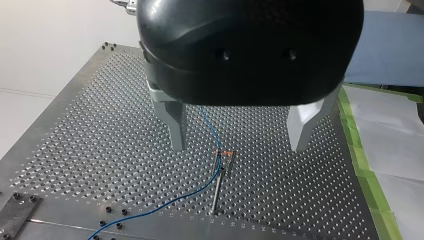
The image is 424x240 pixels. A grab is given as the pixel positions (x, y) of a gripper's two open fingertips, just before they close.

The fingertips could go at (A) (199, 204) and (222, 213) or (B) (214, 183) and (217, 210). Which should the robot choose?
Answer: B

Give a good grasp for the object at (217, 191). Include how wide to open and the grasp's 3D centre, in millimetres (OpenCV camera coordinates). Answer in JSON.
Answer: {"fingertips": [[208, 195], [223, 199]], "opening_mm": 30, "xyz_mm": [1, 132, 591]}

